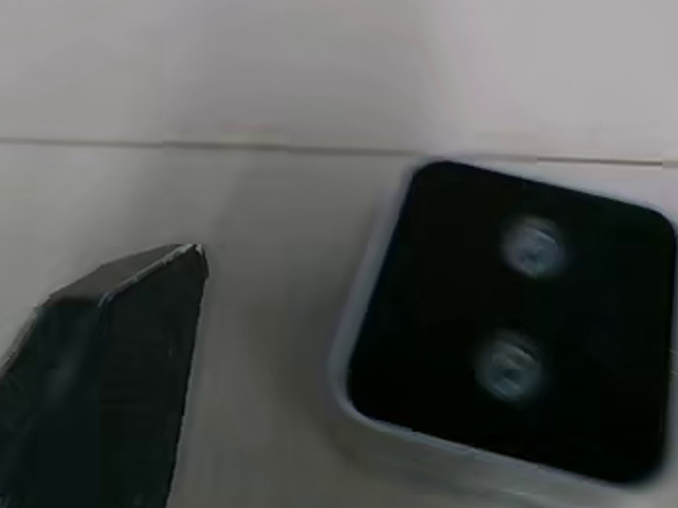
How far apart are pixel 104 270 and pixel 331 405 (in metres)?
0.04

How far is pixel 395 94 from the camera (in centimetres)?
14.7

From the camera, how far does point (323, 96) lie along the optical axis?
0.481 feet

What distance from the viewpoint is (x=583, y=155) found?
0.14 meters

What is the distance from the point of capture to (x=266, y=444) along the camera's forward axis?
10.7cm

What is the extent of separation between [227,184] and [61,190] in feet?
0.09

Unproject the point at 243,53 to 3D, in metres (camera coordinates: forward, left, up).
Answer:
(0.153, 0.019, 0.040)

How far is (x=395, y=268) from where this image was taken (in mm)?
105

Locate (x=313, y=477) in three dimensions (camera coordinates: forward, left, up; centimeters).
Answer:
(10.6, 0.3, -3.0)

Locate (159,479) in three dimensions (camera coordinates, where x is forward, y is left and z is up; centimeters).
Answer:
(8.3, 1.8, -2.3)

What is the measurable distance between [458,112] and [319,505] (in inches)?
3.02

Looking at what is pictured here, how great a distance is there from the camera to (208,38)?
0.15m

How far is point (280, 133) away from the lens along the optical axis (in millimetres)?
142

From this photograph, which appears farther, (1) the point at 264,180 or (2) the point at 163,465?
(1) the point at 264,180

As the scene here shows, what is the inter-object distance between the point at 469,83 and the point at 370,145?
0.084ft

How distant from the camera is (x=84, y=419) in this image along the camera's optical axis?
6.9 centimetres

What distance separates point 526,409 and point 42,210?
0.282ft

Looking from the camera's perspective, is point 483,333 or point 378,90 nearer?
point 483,333

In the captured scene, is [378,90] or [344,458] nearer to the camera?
[344,458]

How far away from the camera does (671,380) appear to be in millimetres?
97
